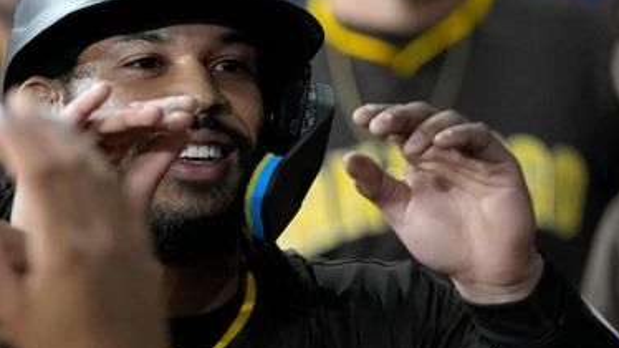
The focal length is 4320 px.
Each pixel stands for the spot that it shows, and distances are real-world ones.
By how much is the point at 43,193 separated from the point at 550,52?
22.4 feet

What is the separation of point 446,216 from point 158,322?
225cm

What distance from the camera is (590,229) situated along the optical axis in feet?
32.9

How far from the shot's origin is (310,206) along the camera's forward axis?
32.4 ft

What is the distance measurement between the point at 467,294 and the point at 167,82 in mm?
743

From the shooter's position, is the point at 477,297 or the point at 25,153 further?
the point at 477,297

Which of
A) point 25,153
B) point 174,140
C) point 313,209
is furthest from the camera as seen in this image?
point 313,209

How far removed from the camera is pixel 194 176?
6.41m

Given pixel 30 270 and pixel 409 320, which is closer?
pixel 30 270

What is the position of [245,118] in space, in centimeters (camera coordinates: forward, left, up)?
(653, 10, 8)

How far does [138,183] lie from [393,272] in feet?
5.37

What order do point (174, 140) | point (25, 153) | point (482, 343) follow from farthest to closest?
point (482, 343), point (174, 140), point (25, 153)

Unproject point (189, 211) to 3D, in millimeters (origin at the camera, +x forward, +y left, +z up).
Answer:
(6376, 177, -55)

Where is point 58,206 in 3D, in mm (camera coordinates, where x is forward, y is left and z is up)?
(3640, 212, -27)

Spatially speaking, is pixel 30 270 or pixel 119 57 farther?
pixel 119 57

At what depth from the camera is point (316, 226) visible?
32.1ft

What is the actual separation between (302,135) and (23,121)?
3011 mm

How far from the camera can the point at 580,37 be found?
34.4 feet

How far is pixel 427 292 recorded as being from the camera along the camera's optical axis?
648 centimetres

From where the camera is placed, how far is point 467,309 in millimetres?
6019

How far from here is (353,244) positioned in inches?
378

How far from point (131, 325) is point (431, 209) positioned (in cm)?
235

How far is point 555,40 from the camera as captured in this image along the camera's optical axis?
10455mm
